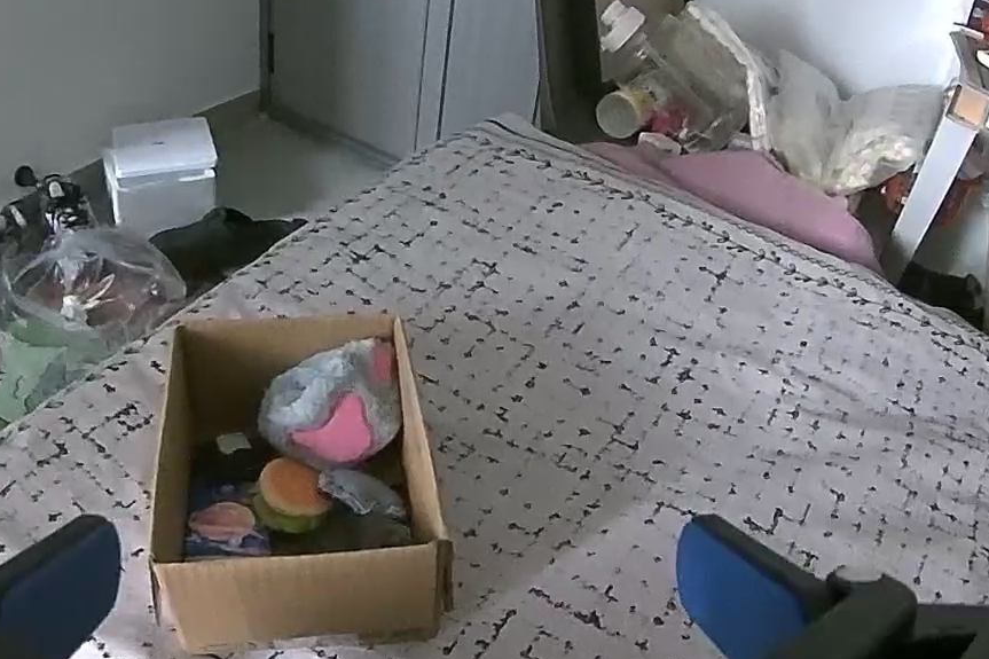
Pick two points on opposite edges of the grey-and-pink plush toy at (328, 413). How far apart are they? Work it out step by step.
Actual span ≈ 7.2 cm
Opposite edges: (321, 352), (335, 464)
Span in pixels = sqrt((335 - 321)^2 + (464 - 352)^2) = 113 px
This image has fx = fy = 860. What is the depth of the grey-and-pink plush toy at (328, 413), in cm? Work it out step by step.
Distance from the camera = focal length * actual span / span in pixels = 860 * 7.2 / 113 = 54.8 cm
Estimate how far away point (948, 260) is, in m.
1.141
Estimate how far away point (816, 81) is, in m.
1.036
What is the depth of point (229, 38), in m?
1.786
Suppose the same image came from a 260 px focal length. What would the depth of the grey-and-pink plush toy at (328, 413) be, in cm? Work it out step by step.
Distance from the camera = focal length * actual span / span in pixels = 260 * 7.2 / 113 = 16.6 cm
